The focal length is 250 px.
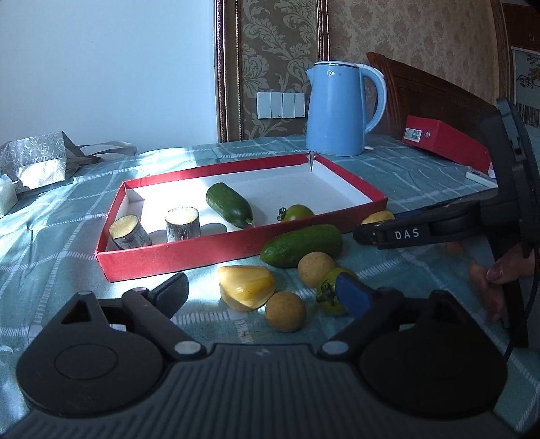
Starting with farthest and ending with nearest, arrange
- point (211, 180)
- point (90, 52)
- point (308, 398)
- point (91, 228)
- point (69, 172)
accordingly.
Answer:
point (90, 52) → point (69, 172) → point (211, 180) → point (91, 228) → point (308, 398)

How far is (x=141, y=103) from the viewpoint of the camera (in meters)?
0.675

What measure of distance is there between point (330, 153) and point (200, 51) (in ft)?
1.671

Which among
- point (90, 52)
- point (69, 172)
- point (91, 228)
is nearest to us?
point (91, 228)

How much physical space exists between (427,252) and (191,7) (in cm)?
87.2

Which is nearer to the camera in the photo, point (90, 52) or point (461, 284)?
point (461, 284)

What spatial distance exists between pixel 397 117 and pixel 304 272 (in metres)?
0.944

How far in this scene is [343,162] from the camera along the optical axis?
0.517 meters

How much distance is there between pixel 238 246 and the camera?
0.220 m

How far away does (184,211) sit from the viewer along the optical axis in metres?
0.238

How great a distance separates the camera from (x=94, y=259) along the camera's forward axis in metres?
0.220

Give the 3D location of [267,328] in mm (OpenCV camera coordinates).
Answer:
(4, 78, 162)

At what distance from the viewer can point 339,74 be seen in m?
0.496

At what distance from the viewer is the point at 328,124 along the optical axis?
552 millimetres

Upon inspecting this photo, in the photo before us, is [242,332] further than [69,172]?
No

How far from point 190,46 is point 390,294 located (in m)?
0.823

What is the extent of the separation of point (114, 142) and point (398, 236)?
0.667 m

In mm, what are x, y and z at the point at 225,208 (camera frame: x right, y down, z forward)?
(-39, -6, 268)

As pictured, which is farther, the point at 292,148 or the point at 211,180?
the point at 292,148

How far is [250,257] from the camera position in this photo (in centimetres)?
23.3

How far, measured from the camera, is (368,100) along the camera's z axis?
935 mm

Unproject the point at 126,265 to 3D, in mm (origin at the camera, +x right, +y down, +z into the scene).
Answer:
(-116, 44, 191)

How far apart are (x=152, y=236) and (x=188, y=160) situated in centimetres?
30.6
